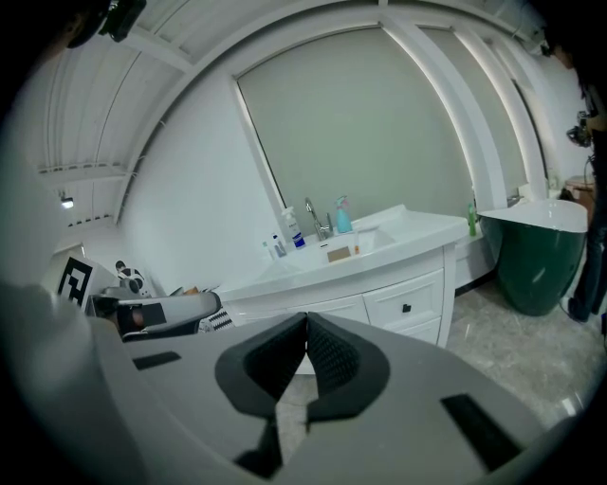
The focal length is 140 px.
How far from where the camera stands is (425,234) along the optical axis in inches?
13.07

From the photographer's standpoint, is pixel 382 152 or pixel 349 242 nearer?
pixel 349 242

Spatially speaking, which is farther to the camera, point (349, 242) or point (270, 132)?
point (270, 132)

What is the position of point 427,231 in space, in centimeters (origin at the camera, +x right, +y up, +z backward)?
(35.3, 2.9, -34.0)

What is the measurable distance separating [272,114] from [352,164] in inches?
30.72

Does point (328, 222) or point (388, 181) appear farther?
point (388, 181)

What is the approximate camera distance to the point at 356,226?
0.83 meters

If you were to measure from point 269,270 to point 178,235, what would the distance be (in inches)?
50.34

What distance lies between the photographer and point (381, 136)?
0.82m

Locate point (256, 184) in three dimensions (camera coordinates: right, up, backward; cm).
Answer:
(-33.4, 39.7, -92.1)

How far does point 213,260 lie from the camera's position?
1.19m

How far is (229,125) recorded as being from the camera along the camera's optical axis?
84.9 centimetres

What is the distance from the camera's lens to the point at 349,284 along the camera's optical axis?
0.45m

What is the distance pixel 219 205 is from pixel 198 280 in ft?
3.03

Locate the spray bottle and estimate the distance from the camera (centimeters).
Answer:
[292,227], 82.4 centimeters

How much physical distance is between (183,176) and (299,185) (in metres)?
1.13

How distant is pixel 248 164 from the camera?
0.90 meters

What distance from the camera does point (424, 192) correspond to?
84.5 cm
